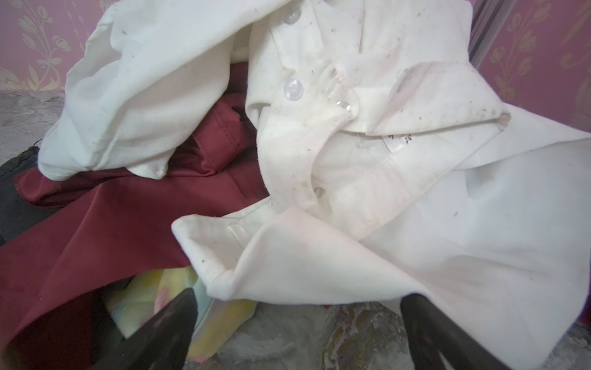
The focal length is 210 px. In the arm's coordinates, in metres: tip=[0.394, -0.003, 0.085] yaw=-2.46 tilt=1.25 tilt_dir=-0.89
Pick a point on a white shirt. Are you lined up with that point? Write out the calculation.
White shirt: pixel (388, 216)
Where the gripper would land if it went straight down: (295, 335)
Error right in the image ≈ 0.063 m
Error up in the image ≈ 0.049 m
Image right, in the arm's axes = (cos(yaw), sin(yaw)) = (cos(-2.46), sin(-2.46)) = (-0.777, -0.630)
Image up, in the arm's axes = (-sin(yaw), cos(yaw)) = (0.630, -0.777)
Move = error right × image right + error up × image up = 0.063 × (-0.777, -0.630) + 0.049 × (0.630, -0.777) = (-0.018, -0.078) m
New position = tip + move = (0.394, -0.003) + (-0.018, -0.078) = (0.376, -0.081) m
Length of the move = √((-0.018)² + (-0.078)²) = 0.080 m
Lined up (within 0.02 m)? 0.080 ≥ 0.02, so no
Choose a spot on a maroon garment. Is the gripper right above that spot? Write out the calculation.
Maroon garment: pixel (107, 239)
Where the gripper would land if it went straight down: (295, 335)
Error right in the image ≈ -0.100 m
Error up in the image ≈ 0.027 m
Image right, in the arm's axes = (cos(yaw), sin(yaw)) = (cos(-2.46), sin(-2.46)) = (-0.777, -0.630)
Image up, in the arm's axes = (-sin(yaw), cos(yaw)) = (0.630, -0.777)
Move = error right × image right + error up × image up = -0.100 × (-0.777, -0.630) + 0.027 × (0.630, -0.777) = (0.095, 0.042) m
New position = tip + move = (0.394, -0.003) + (0.095, 0.042) = (0.489, 0.039) m
Length of the move = √(0.095² + 0.042²) = 0.104 m
Lined up (within 0.02 m)? 0.104 ≥ 0.02, so no
